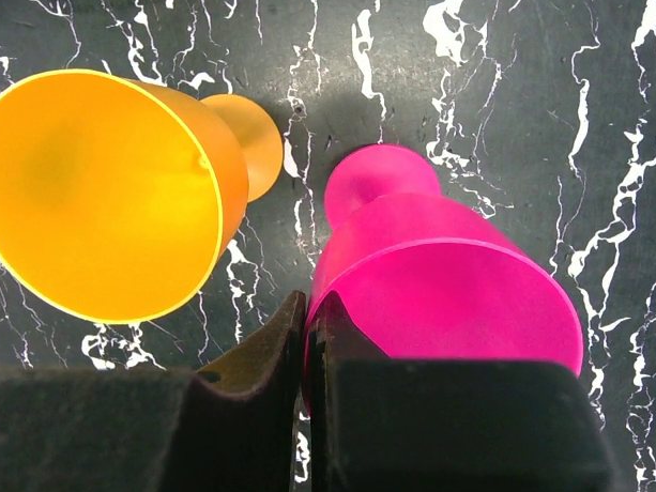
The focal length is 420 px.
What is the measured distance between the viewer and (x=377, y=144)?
263 mm

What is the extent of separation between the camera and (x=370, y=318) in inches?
6.77

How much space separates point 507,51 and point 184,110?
0.221 metres

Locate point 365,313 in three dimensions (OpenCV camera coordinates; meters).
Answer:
(0.015, 0.028, 0.172)

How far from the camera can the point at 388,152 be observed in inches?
10.21

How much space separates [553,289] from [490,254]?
3.6cm

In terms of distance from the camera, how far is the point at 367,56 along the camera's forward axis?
0.269 metres

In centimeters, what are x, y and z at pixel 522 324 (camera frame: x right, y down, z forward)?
(6.6, 2.7, 14.1)

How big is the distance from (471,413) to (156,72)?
30.1cm

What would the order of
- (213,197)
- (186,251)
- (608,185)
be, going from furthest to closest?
(608,185), (213,197), (186,251)

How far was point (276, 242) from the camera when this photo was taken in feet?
1.021

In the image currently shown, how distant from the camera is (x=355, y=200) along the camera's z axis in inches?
10.37

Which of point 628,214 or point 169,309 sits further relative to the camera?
point 628,214

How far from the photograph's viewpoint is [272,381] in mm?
68

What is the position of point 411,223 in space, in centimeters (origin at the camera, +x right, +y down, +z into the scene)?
(2.4, -0.7, 12.0)

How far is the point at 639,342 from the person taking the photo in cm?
33.0

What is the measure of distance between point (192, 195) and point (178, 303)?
9.9 cm

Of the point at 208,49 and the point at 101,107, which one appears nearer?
the point at 101,107

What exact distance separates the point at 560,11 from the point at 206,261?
261 mm

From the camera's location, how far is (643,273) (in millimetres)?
311

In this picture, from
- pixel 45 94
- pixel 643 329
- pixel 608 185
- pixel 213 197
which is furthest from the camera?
pixel 643 329

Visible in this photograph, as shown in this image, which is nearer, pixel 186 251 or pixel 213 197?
pixel 186 251

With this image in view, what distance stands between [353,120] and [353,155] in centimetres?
3.5
